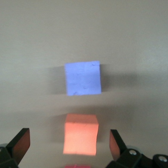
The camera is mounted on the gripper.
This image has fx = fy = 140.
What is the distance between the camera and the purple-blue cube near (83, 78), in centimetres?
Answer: About 24.1 cm.
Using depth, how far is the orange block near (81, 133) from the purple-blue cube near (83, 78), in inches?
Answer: About 4.1 in.
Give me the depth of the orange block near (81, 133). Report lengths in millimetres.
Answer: About 253 mm.
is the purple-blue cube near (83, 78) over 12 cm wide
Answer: No.
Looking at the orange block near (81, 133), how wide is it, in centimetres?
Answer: About 6.1 cm.
